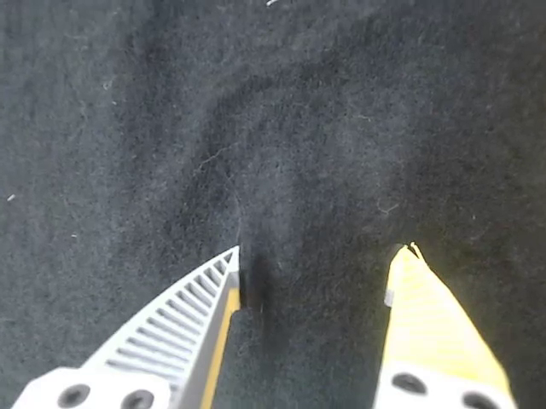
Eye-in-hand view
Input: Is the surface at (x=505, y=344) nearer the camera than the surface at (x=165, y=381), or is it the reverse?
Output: the surface at (x=165, y=381)
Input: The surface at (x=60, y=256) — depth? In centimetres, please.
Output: approx. 14.0 cm
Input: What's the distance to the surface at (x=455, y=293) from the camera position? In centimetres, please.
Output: approx. 12.9 cm
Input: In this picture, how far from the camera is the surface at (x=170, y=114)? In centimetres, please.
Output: approx. 13.4 cm
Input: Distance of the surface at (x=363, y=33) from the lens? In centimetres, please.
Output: approx. 12.8 cm
